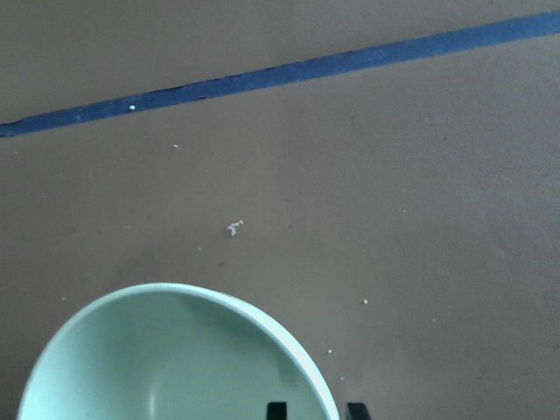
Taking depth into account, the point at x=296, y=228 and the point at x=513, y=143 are 105 mm apart.
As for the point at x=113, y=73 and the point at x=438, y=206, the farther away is the point at x=113, y=73.
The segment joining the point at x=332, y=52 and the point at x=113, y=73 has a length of 123 mm.
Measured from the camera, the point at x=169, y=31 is 221 mm away.
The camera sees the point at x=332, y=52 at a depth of 200 mm.
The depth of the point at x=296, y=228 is 199 mm.
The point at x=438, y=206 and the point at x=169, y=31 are 168 mm apart.
